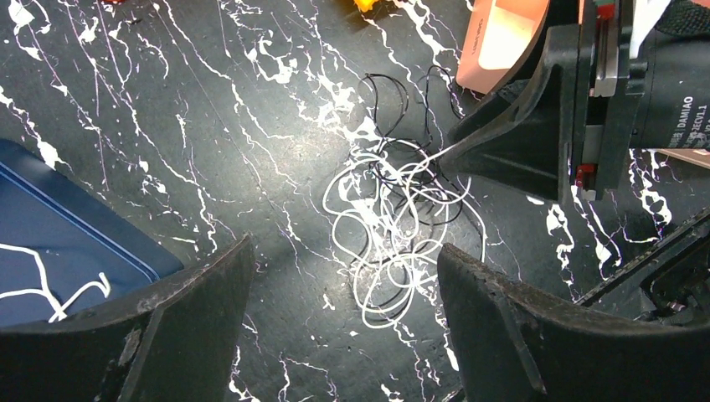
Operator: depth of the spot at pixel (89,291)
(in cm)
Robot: Looks like 27.4 cm.
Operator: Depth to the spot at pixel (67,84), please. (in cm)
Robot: Depth: 27.7 cm.
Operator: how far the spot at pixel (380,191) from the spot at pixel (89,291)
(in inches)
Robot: My estimate is 9.5 in.
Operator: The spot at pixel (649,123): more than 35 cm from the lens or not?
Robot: Nope
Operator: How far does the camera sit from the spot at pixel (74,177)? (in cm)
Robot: It's 27.7 cm away.
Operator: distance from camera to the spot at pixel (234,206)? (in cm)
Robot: Looks like 29.5 cm.
